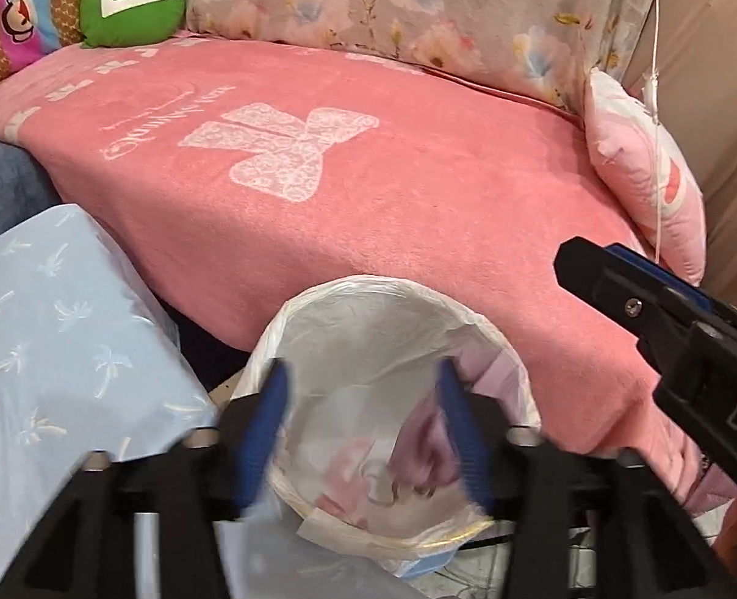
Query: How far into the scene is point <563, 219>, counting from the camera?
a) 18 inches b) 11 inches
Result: a)
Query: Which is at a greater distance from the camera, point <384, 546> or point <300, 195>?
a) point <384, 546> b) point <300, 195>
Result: b)
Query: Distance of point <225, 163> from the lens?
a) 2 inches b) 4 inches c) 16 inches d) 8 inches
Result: c)
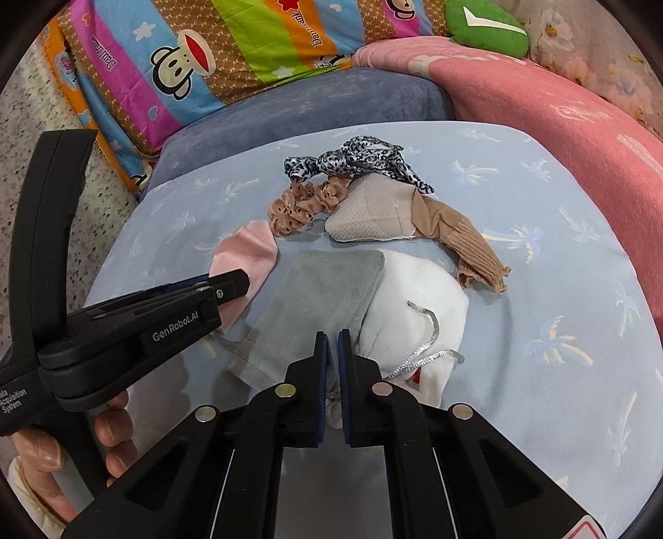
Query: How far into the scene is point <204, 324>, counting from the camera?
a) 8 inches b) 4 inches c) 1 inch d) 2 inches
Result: b)
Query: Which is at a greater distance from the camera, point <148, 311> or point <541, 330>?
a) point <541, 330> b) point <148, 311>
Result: a)
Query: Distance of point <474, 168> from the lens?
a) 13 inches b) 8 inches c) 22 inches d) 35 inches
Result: b)
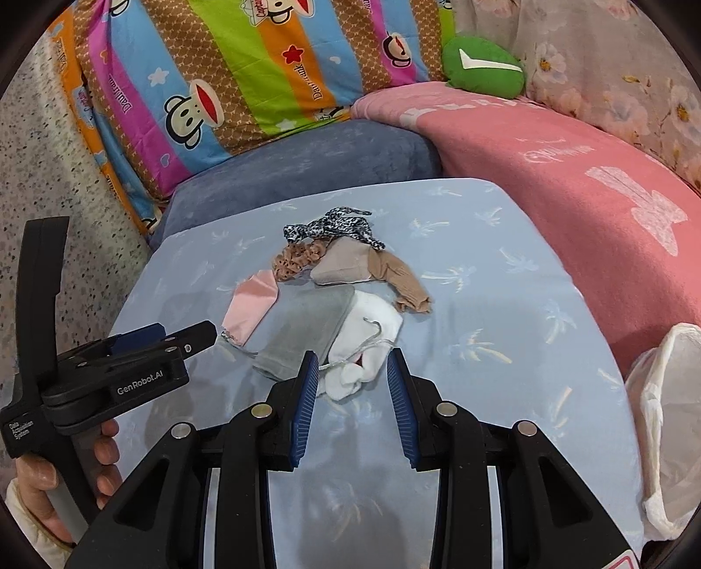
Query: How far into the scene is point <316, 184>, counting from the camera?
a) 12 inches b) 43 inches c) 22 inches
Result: c)
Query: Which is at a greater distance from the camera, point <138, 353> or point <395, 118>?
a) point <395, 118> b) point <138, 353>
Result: a)
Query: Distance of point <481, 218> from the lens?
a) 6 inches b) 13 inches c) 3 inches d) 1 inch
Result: b)
